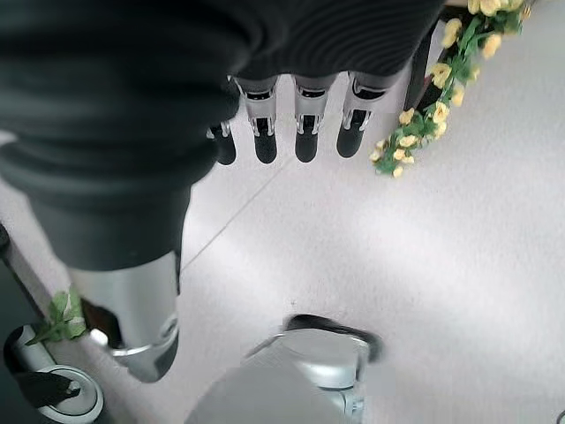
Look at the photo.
i need the depth for pixel column 421, row 359
Measure in mm. Reply in plain English.
Answer: Maybe 528 mm.
Straight-line distance, pixel column 161, row 326 to pixel column 227, row 314 in mm? Reply in plain English.
Answer: Straight line: 554 mm.
Is the separation between pixel column 376, row 363 and the camera under 400 mm?
Answer: No
From where the camera is, is pixel column 161, row 326 the more distant one compared to pixel column 545, row 386?
Answer: No
Estimate depth: pixel column 395, row 169. Measure in mm. Reply in plain English.
Answer: 605 mm.
I'd like the distance from the camera to pixel column 515, row 225. Measure in mm. Reply in plain English.
Answer: Roughly 560 mm.
Pixel column 395, row 169 and pixel column 421, row 359: distance in mm? Reply in plain English.
Answer: They're about 383 mm apart.
Please verify whether the lens is less than 950 mm from pixel column 227, row 314.
Answer: Yes
